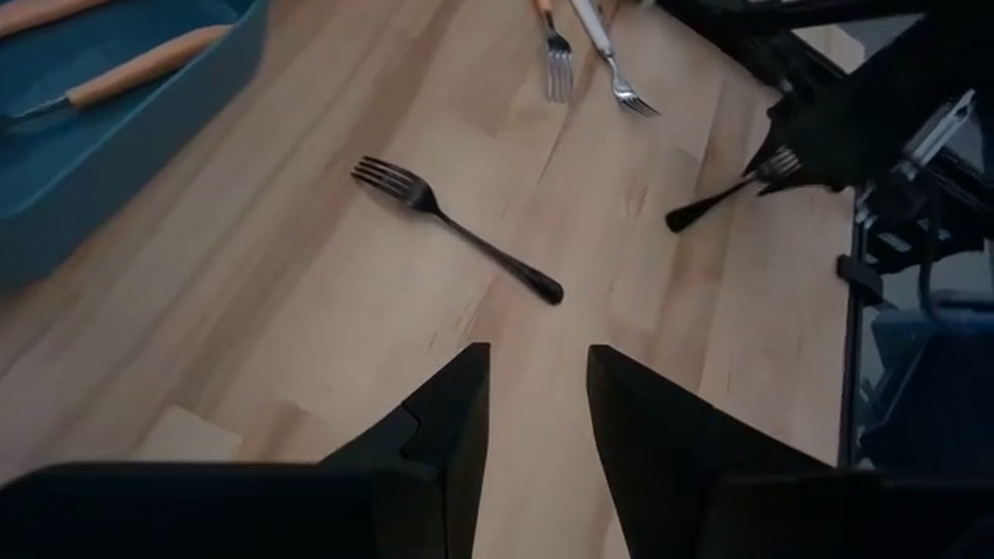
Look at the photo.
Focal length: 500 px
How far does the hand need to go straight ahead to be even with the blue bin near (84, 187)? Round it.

14 cm

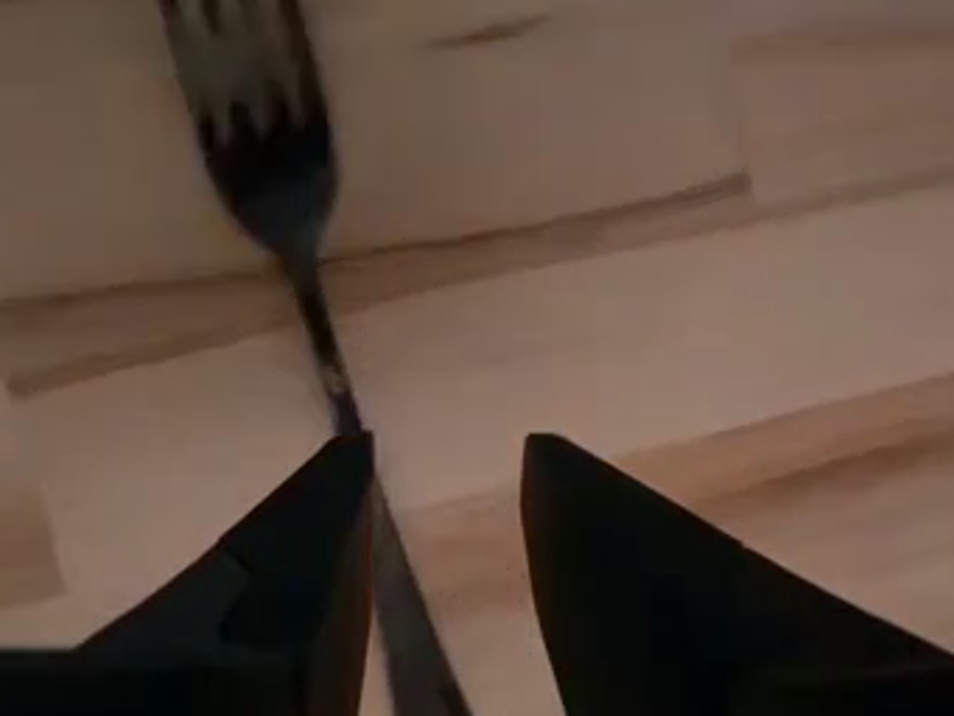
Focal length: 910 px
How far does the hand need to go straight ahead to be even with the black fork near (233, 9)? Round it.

8 cm

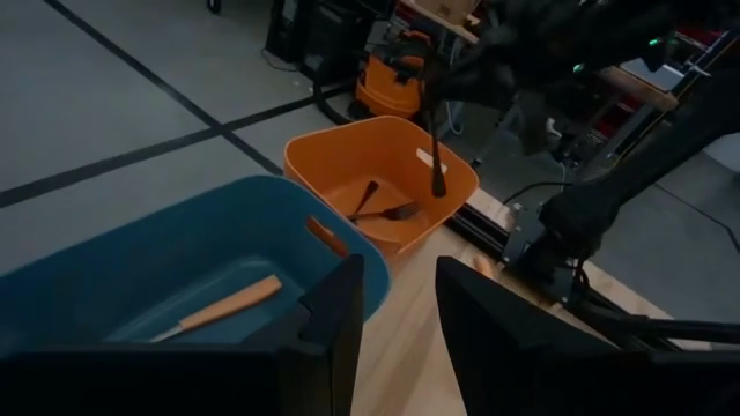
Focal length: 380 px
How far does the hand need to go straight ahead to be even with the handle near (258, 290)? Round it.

26 cm

